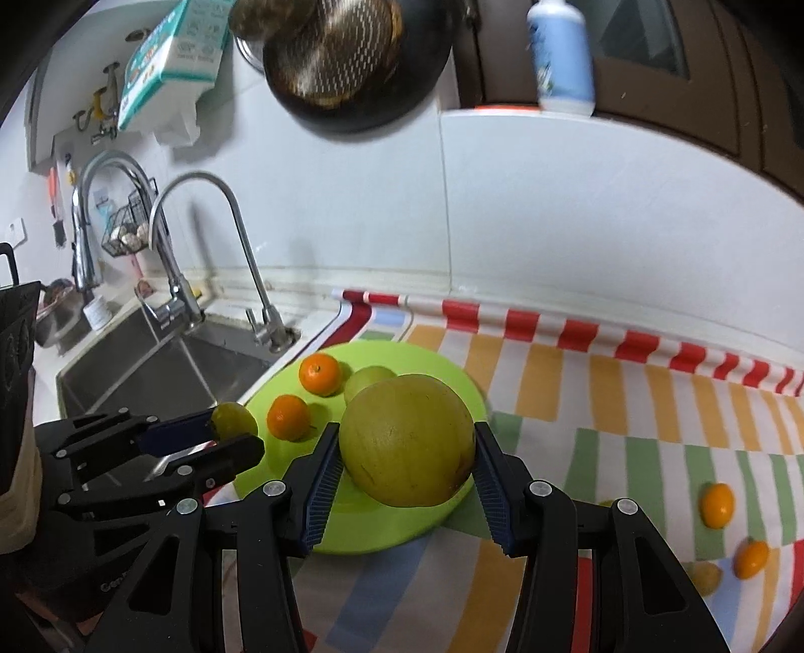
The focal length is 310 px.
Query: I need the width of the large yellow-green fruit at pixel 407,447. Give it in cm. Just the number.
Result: 4.8
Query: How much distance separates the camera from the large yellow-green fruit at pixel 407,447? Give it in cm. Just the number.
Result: 9.3
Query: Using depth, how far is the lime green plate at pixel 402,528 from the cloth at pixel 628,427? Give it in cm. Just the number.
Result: 21.3
